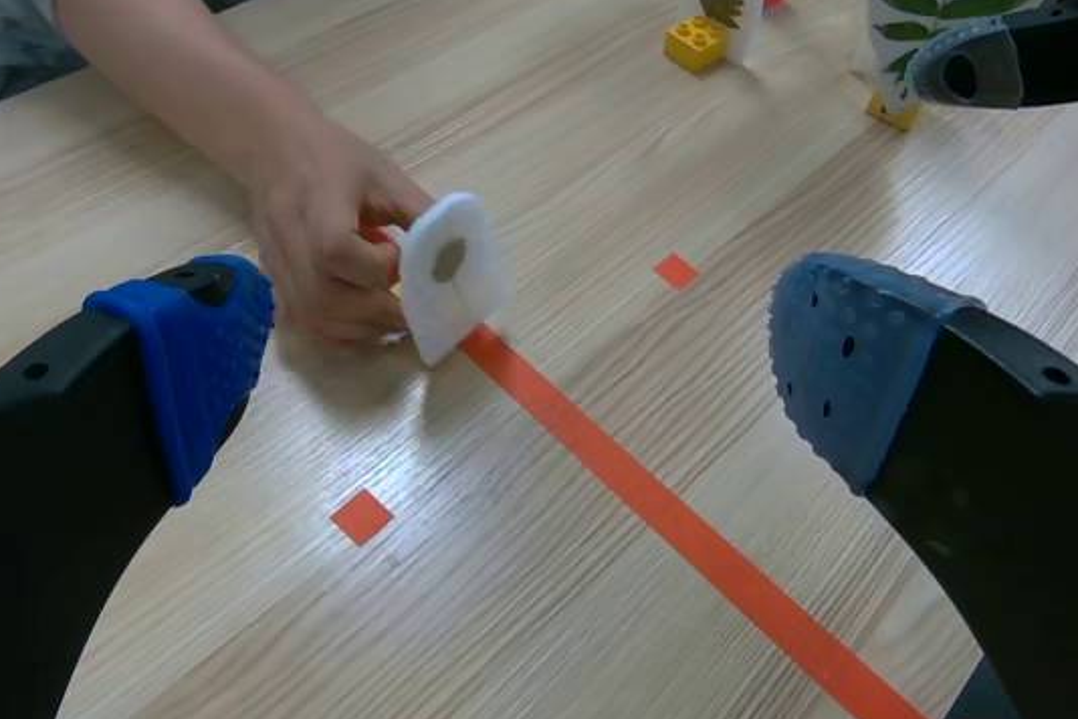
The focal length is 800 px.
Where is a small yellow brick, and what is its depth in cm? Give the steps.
Pixel: (697, 41)
Opposite edges: (671, 30), (723, 56)
Span in the image = √((723 − 671)² + (56 − 30)²) = 58 px
Actual span ≈ 4.2 cm
Depth = focal length × actual span ÷ span in the image = 800 × 4.2 ÷ 58 = 57.9 cm
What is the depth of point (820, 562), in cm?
33.7
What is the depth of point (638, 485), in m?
0.359
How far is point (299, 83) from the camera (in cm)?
55.2
